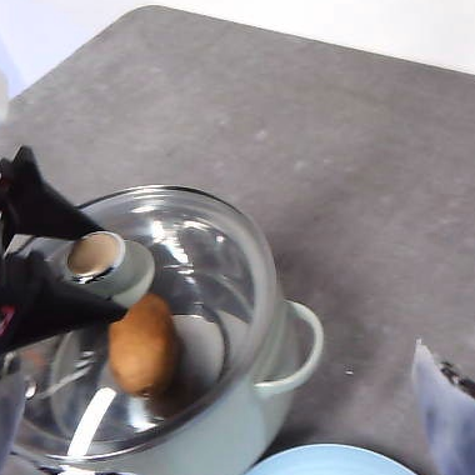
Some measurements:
[request] Which way could the steamer near (x=226, y=426) slide in the image and risk hitting the brown potato near (x=143, y=345), right or left?
[reply] left
[request] Does the right side of the frame lie nearer to the brown potato near (x=143, y=345) than the left side does?
[reply] no
[request] If the robot must leave behind whichever item appears nearer the top of the photo, which of the steamer near (x=226, y=426) or the brown potato near (x=143, y=345) does it take?
[reply] the steamer
